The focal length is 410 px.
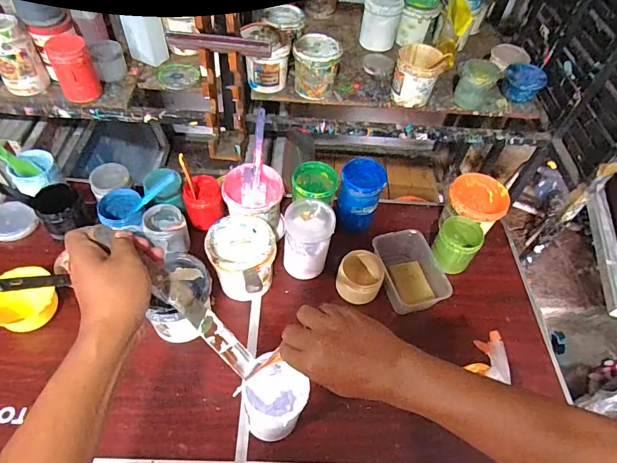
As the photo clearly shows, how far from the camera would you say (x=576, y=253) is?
1.642m

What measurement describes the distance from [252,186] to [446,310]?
0.485 meters

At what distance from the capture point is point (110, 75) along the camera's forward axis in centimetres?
106.3

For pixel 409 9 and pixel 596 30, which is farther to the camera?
pixel 409 9

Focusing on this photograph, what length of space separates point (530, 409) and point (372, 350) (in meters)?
0.131

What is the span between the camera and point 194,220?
0.895 meters

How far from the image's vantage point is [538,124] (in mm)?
1155

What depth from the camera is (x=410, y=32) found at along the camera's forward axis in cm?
126.2

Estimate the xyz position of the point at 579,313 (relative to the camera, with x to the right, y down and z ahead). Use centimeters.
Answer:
(100.5, 30.4, 150.6)

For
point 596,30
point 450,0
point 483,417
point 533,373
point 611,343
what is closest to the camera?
point 483,417

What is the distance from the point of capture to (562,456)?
285 millimetres

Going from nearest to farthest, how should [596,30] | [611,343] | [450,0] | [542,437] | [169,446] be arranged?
1. [542,437]
2. [169,446]
3. [596,30]
4. [450,0]
5. [611,343]

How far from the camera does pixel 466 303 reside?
2.818 ft

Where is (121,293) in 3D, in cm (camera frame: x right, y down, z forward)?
(-15.8, 5.2, 34.4)

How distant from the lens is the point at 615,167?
91.0cm

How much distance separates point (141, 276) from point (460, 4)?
3.829 feet

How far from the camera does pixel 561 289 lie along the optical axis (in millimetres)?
1517

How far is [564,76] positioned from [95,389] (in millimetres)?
1314

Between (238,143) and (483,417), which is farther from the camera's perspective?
(238,143)

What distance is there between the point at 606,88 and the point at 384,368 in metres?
0.979

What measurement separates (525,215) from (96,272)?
5.794ft

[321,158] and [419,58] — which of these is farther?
[321,158]

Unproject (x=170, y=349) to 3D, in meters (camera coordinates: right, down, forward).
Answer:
(-0.258, 0.220, 0.762)
